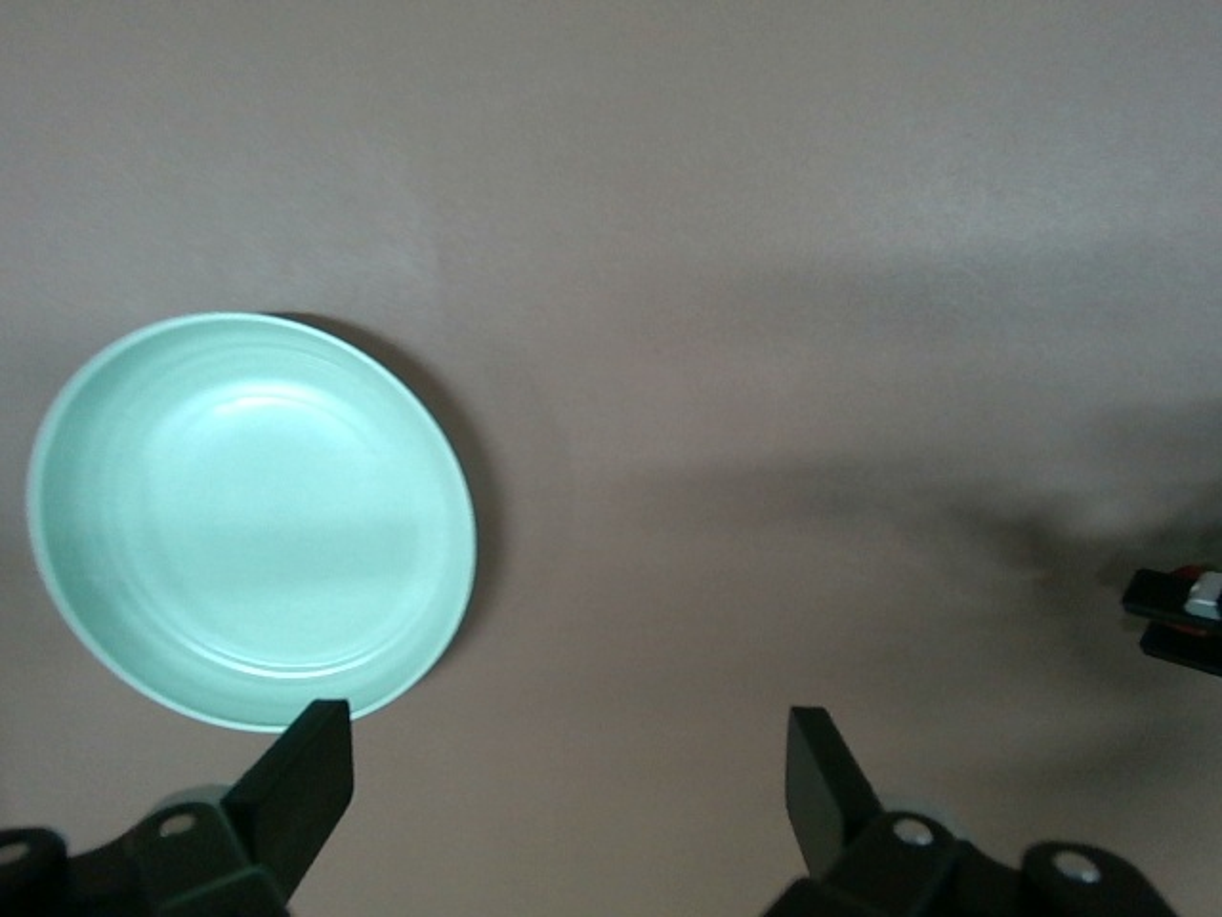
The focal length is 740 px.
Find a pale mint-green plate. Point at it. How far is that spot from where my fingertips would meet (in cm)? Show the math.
Where the fingertips would meet: at (570, 746), depth ≈ 16.4 cm
Pale mint-green plate: at (252, 520), depth ≈ 35.3 cm
Forward = object depth − fingertip depth = 35.3 − 16.4 = 18.9 cm
Right of the fingertips ≈ -16.4 cm
Down from the fingertips ≈ -3.6 cm
Distance = √(forward² + right² + down²) = √(18.9² + (-16.4)² + (-3.6)²) = 25.3 cm
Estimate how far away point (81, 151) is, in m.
0.317
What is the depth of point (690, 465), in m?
0.353
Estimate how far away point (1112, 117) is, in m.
0.318
